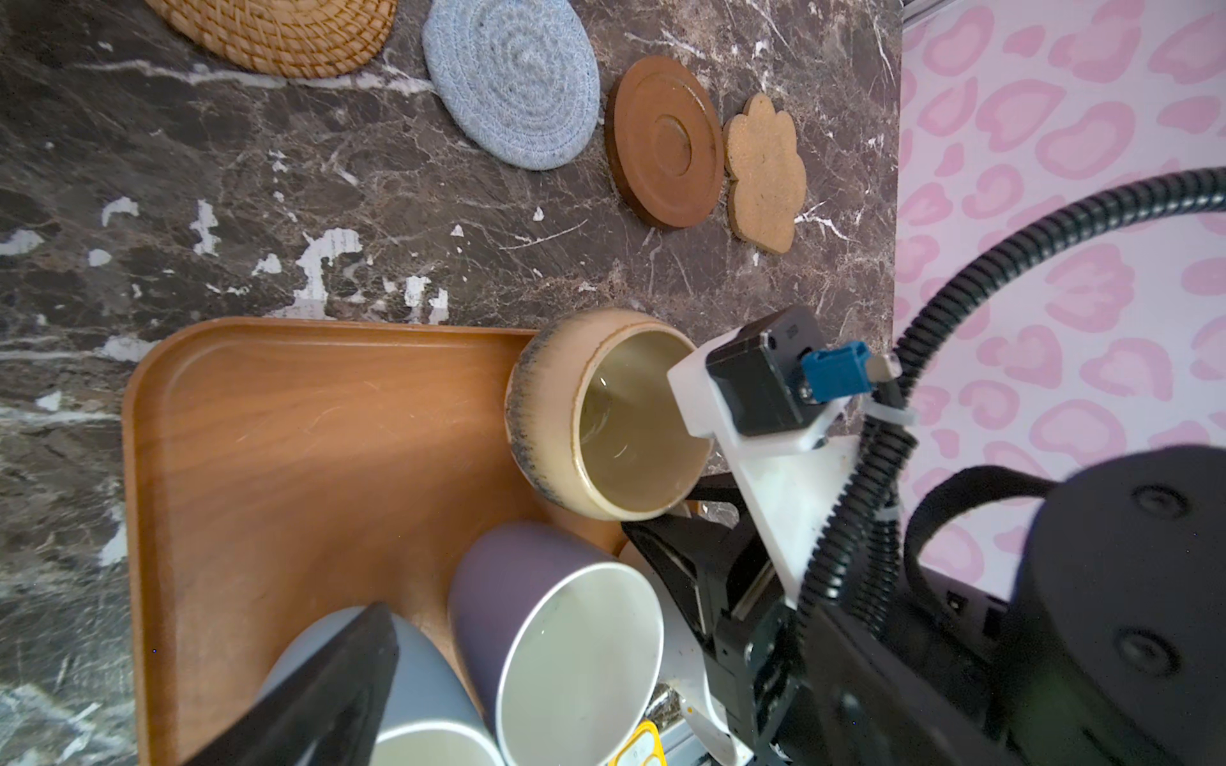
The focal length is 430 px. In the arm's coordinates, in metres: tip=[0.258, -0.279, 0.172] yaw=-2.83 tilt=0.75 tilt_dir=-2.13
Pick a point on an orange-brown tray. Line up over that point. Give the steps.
Orange-brown tray: pixel (299, 431)
Where the gripper would land: (412, 484)
Offset right in the image ≈ -0.048 m
Offset up in the image ≈ 0.028 m
Image right, in the arm's axes = (cos(yaw), sin(yaw)) = (cos(-2.83), sin(-2.83)) = (-0.952, -0.307)
Image up, in the arm's axes = (-sin(yaw), cos(yaw)) = (0.307, -0.952)
Move = offset right × image right + offset up × image up = -0.048 × (-0.952, -0.307) + 0.028 × (0.307, -0.952) = (0.054, -0.012) m
Target = tip + move = (0.258, -0.279) + (0.054, -0.012) = (0.312, -0.291) m
Distance to move = √(0.054² + (-0.012)²) = 0.055 m
Lined up before the move (within 0.02 m)? 0.055 ≥ 0.02, so no
